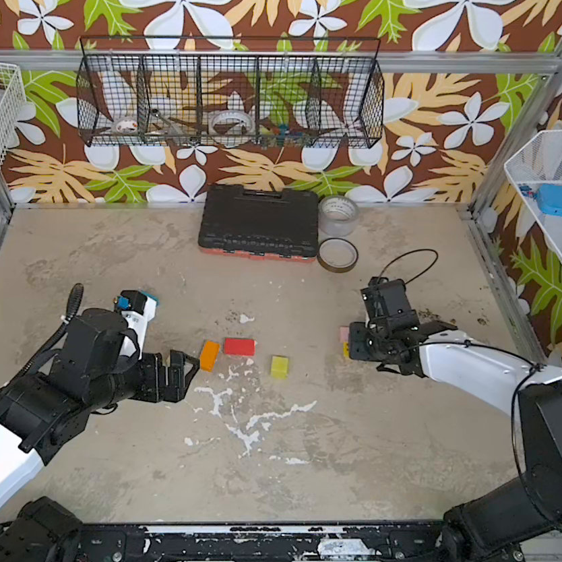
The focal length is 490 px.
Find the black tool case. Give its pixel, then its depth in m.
(236, 220), 1.149 m
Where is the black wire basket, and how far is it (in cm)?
(160, 90), 99.1 cm
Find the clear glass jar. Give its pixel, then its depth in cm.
(336, 215), 120.2 cm
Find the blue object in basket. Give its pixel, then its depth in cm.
(555, 199), 87.3 cm
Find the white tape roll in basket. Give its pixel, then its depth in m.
(224, 120), 1.002 m
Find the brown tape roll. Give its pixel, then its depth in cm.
(335, 255), 112.0 cm
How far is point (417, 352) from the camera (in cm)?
66.4
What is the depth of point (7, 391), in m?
0.537
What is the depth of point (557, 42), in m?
0.941
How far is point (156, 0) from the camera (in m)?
0.872
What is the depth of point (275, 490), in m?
0.821
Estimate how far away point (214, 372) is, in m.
0.947
